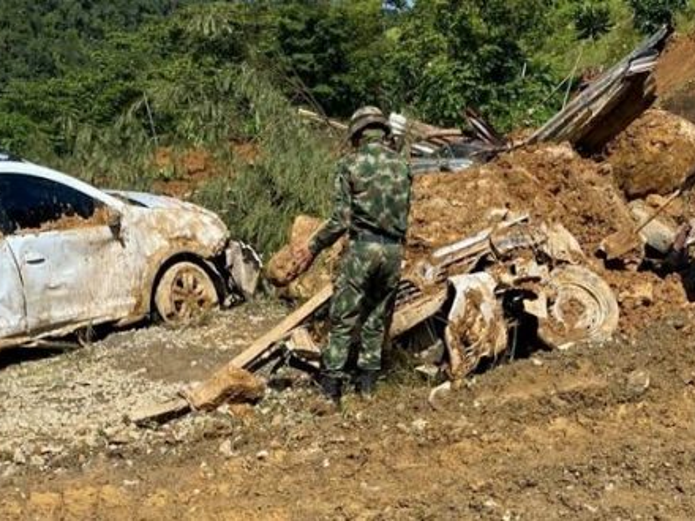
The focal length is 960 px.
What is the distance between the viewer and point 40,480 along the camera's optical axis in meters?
5.35

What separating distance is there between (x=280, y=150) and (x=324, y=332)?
382 centimetres

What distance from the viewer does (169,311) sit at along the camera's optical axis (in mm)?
8211

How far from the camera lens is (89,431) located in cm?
599

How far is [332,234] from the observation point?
19.1ft

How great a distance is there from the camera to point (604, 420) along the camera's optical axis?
17.8 feet

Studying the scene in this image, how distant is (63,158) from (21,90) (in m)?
55.5

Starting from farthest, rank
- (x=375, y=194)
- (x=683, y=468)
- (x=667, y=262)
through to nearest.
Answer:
(x=667, y=262), (x=375, y=194), (x=683, y=468)

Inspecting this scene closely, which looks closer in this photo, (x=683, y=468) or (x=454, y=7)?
(x=683, y=468)

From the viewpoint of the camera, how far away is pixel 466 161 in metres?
9.39

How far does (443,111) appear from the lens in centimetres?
1536

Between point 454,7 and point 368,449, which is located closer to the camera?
point 368,449

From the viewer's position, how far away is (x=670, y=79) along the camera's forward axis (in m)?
14.2

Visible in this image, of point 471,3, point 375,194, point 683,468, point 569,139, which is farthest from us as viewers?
point 471,3

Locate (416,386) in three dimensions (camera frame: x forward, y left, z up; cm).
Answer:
(621, -44, -81)

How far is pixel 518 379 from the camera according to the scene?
5.97 m

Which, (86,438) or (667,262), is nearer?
(86,438)

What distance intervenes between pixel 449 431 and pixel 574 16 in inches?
798

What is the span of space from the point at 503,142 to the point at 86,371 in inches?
182

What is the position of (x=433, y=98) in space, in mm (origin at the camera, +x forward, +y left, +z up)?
(15623, -1390, 2618)

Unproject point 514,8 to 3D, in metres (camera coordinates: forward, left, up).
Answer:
(15.97, -2.74, 4.15)

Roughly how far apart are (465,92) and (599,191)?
774 cm

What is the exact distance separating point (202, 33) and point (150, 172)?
220 centimetres
